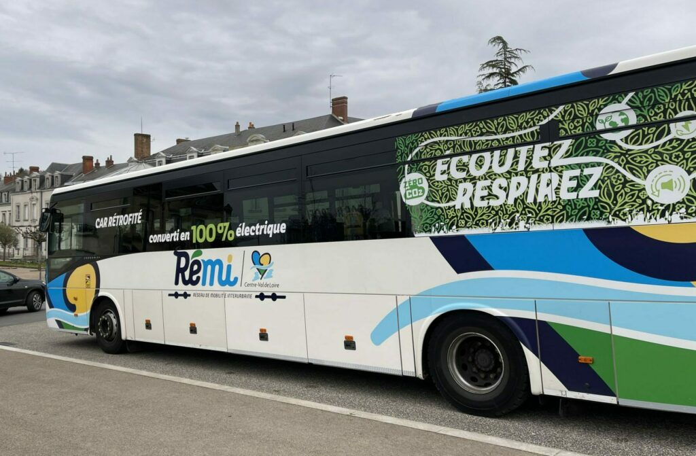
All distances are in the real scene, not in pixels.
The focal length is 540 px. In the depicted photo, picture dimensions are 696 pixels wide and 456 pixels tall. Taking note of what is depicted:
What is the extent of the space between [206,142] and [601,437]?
57901mm

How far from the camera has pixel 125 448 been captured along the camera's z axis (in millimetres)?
4742

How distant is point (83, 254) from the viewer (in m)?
10.3

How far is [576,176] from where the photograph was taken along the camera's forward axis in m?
4.88

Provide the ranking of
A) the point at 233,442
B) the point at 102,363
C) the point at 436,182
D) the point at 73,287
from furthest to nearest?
1. the point at 73,287
2. the point at 102,363
3. the point at 436,182
4. the point at 233,442

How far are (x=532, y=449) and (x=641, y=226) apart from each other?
81.3 inches

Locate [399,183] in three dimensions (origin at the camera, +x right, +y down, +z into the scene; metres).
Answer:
(0.57, -0.49, 6.01)

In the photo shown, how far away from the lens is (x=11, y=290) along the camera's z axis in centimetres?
1739

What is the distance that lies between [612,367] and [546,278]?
0.92 m

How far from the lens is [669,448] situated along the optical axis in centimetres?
443

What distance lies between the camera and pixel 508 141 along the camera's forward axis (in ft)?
17.4

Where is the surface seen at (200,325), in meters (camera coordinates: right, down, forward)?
(-2.24, 1.48, 8.26)

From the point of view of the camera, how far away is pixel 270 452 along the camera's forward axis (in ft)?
15.0

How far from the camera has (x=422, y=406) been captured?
5.93 metres

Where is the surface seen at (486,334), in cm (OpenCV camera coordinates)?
(136, 105, 532)

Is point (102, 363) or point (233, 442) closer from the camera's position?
point (233, 442)

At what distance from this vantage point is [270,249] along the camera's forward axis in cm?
729

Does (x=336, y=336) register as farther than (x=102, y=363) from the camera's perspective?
No

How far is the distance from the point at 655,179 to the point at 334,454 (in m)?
3.50

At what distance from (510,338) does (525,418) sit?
0.85m

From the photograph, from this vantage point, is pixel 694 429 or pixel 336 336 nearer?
pixel 694 429

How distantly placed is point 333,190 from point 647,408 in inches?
154

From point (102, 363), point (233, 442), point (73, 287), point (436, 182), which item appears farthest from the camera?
point (73, 287)
